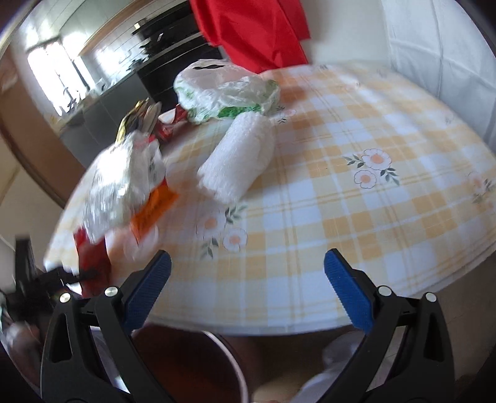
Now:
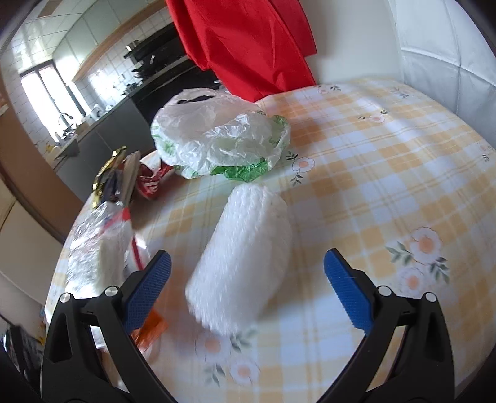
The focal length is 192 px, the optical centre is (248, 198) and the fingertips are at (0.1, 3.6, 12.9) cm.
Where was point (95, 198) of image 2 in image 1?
[121, 134]
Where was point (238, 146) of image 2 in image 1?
[241, 95]
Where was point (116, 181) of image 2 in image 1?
[137, 125]
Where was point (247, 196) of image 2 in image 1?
[246, 116]
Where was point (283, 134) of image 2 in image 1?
[274, 91]
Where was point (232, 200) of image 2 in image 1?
[235, 120]
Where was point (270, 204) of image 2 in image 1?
[259, 120]
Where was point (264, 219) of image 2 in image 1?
[255, 126]
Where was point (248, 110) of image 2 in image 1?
[249, 74]
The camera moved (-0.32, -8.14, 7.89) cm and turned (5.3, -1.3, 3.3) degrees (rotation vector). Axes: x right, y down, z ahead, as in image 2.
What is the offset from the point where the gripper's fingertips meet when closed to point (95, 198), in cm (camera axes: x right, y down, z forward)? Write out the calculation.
Same point in image 1: (121, 134)
Lens distortion: too large to triangulate
Estimated depth ≈ 23.0 cm
Right of the camera ≈ -24.2 cm
Down from the camera ≈ 0.0 cm
From the fingertips = (right, down, depth) - fingertips = (-24.2, 0.0, 23.0) - (0.1, 3.6, 12.9) = (-24.3, -3.6, 10.1) cm
Between the fingers? no
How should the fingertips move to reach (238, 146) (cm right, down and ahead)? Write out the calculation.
Same point in image 1: (241, 95)
Lens distortion: too large to triangulate
Estimated depth ≈ 21.3 cm
Right of the camera ≈ -1.1 cm
Down from the camera ≈ -6.0 cm
From the fingertips = (right, down, depth) - fingertips = (-1.1, -6.0, 21.3) - (0.1, 3.6, 12.9) = (-1.2, -9.6, 8.4) cm
Between the fingers? no
